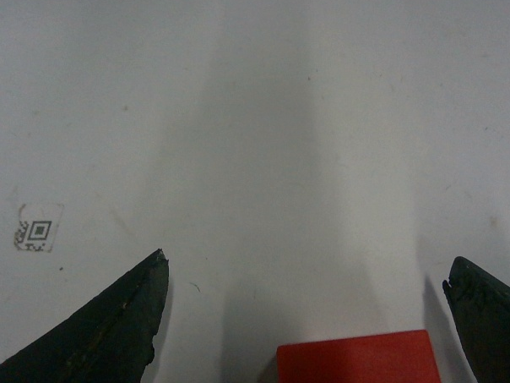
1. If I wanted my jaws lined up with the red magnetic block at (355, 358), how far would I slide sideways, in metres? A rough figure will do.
Around 0.01 metres to the right.
